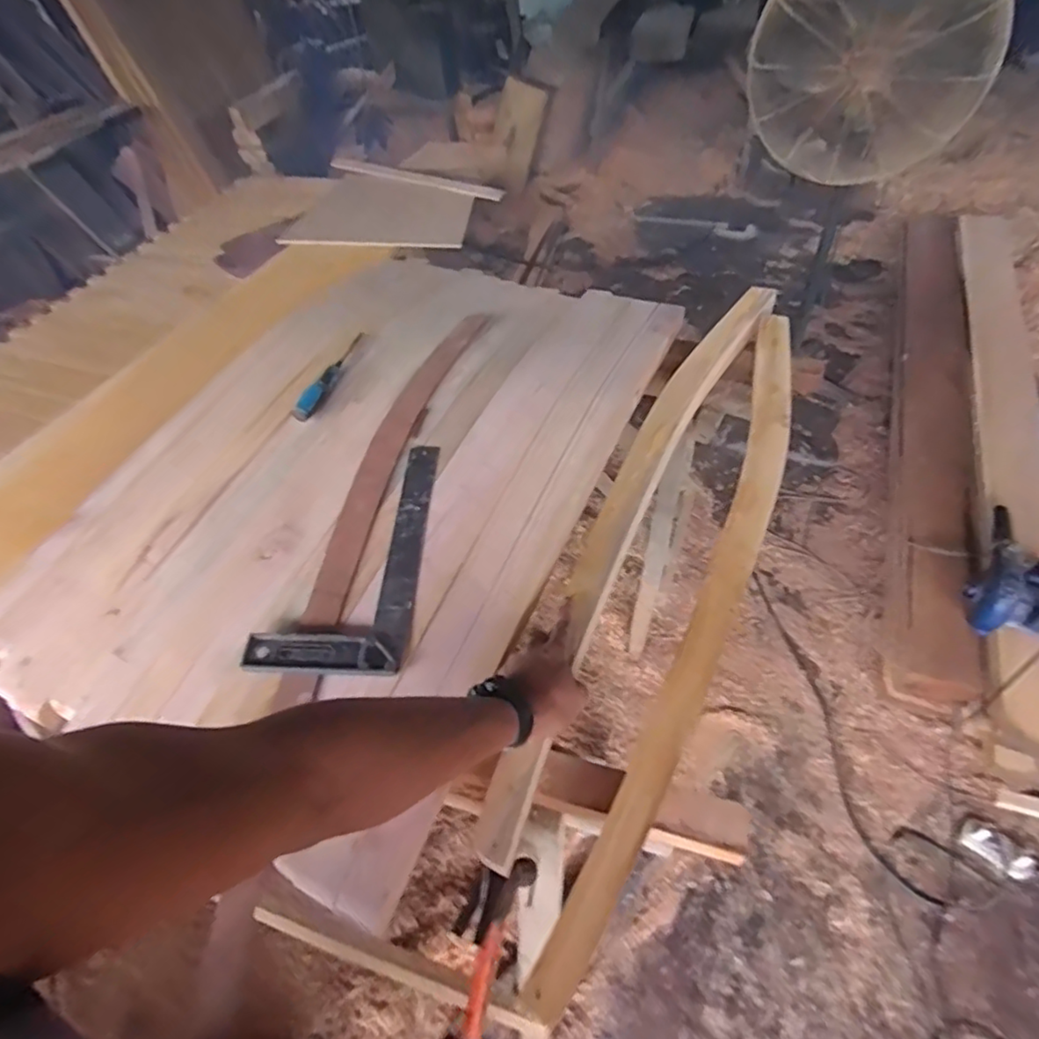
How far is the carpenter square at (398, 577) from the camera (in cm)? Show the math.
Opposite edges: (438, 448), (249, 669)
Physical size ≈ 38.6 cm
Apparent size = sqrt((438 - 249)^2 + (669 - 448)^2) = 291 px
Focal length ≈ 610 px
Distance = focal length * physical size / apparent size = 610 * 38.6 / 291 = 80.9 cm
